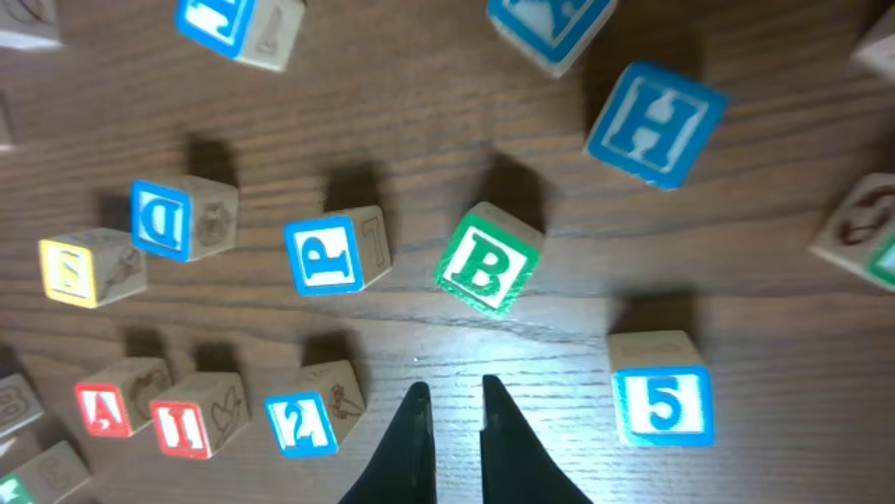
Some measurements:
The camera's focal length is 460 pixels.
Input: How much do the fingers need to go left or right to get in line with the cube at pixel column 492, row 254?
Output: 1.7 centimetres right
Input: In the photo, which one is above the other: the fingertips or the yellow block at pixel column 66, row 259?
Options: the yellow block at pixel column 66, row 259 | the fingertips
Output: the yellow block at pixel column 66, row 259
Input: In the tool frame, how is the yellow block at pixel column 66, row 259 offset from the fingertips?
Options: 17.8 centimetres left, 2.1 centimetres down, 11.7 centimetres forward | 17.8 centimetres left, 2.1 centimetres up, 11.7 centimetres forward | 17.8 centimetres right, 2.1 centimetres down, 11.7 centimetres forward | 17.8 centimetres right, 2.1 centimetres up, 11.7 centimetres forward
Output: 17.8 centimetres left, 2.1 centimetres down, 11.7 centimetres forward
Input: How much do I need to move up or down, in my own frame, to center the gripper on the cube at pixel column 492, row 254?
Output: 0.4 centimetres up
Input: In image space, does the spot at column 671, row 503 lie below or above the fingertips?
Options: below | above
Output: below
